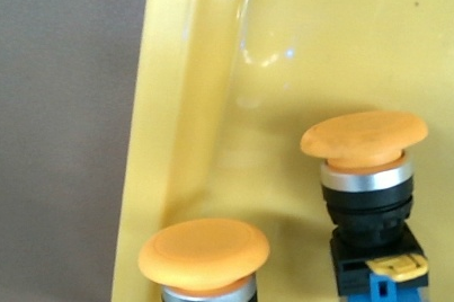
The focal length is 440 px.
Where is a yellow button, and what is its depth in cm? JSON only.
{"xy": [198, 256], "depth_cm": 12.5}
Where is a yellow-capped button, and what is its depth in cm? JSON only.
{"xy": [362, 141], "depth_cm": 13.3}
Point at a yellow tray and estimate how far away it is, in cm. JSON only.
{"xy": [274, 37], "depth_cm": 14.7}
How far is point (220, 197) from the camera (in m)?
0.171
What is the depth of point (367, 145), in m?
0.131
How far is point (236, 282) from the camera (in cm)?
12.7
